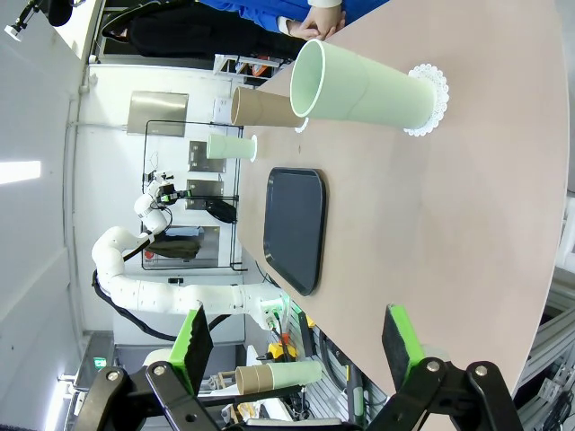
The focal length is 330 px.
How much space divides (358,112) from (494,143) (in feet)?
0.487

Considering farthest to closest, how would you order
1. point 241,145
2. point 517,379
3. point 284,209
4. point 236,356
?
point 236,356 → point 241,145 → point 284,209 → point 517,379

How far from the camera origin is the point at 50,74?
2.490 m

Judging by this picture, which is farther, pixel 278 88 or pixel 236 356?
pixel 236 356

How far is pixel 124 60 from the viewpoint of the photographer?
147.95 inches

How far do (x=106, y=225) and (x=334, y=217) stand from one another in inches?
165.88

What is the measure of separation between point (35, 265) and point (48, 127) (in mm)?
1467

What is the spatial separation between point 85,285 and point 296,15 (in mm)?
4504

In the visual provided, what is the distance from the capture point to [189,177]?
13.983ft

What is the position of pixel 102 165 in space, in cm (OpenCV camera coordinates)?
(-248.0, -78.6, 382.7)

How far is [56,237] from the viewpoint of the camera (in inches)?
126.87

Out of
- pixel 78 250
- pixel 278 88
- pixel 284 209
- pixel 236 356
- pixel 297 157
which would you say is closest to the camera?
pixel 297 157

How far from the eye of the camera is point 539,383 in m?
0.660

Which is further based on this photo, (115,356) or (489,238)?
(115,356)

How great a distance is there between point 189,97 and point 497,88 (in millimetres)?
4455

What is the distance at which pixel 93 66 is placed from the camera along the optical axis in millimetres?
3572

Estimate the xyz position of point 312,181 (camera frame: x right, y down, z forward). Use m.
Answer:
(0.048, -0.088, 0.669)

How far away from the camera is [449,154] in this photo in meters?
0.337

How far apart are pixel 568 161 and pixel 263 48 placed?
2570 millimetres

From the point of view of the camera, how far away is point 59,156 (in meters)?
3.213

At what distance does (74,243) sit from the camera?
3.764 metres

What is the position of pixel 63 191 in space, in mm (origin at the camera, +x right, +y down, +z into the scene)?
(-2849, -415, 3430)
